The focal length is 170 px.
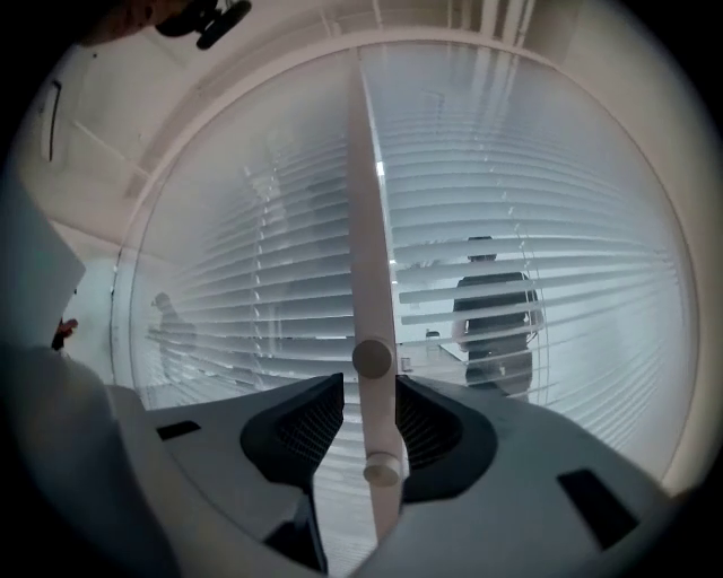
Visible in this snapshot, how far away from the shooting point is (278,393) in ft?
0.21

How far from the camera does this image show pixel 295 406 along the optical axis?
0.190 ft

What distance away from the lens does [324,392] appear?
7.9 centimetres
